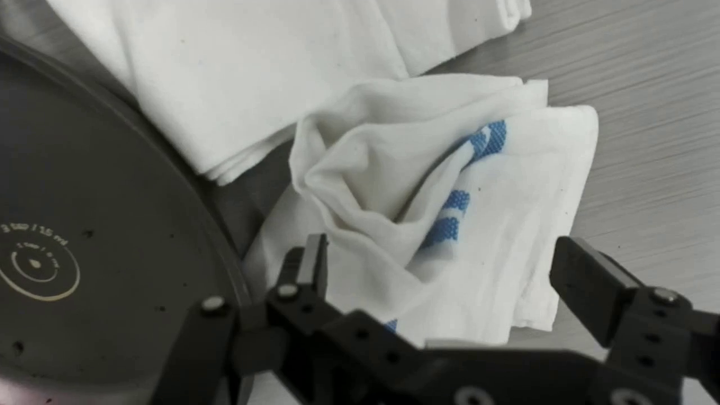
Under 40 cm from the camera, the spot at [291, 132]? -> yes
